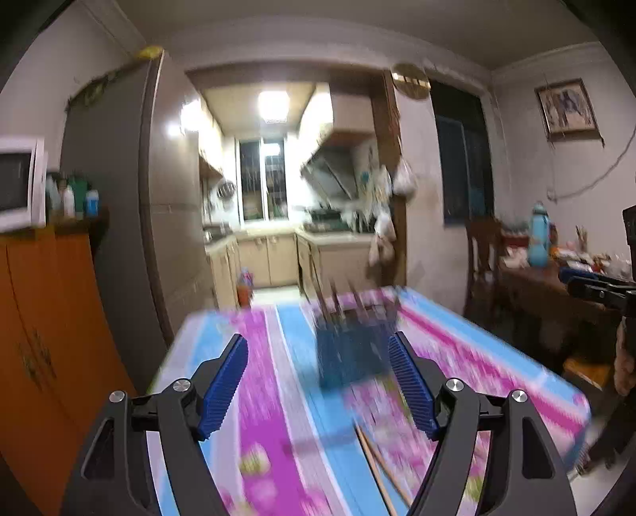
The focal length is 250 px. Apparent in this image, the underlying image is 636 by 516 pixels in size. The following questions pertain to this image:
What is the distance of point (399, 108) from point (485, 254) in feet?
4.563

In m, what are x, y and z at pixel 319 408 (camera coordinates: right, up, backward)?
(0.005, -0.225, -0.353)

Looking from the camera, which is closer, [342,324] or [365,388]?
[342,324]

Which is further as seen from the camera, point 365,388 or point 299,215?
point 299,215

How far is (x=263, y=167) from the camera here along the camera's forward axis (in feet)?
11.413

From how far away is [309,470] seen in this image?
0.775 feet

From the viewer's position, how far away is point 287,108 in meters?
2.507

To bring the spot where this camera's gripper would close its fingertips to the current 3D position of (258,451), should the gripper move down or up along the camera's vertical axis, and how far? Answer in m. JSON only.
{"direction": "down", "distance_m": 0.218}

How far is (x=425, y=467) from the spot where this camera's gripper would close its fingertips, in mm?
274

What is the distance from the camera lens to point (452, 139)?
5.406 ft

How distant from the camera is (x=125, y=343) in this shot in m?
0.772

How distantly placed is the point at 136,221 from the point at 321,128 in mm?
1797

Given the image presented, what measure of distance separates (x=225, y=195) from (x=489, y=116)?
354.8 cm

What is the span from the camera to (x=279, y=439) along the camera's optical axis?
0.291 m

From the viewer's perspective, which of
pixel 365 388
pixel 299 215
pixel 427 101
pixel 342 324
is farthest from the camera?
pixel 299 215

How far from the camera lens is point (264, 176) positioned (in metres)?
3.517

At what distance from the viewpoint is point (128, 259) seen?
2.362 ft

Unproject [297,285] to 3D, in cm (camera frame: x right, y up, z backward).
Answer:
(-26.4, -21.7, -339.1)

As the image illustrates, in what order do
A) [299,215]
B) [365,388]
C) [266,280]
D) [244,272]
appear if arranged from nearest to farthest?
1. [365,388]
2. [244,272]
3. [266,280]
4. [299,215]

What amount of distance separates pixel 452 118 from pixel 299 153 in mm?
2219

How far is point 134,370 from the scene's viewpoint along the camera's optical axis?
796 mm

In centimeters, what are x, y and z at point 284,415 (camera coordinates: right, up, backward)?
(-5.2, -23.1, -33.9)

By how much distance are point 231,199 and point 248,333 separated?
3.182 meters

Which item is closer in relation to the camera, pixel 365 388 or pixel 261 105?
pixel 365 388

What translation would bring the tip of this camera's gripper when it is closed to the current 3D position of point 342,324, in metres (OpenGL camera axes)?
(0.037, -0.045, -0.225)

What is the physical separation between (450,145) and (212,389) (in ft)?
7.376

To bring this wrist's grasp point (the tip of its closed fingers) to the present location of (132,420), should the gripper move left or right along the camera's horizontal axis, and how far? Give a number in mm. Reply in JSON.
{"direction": "left", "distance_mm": 64}
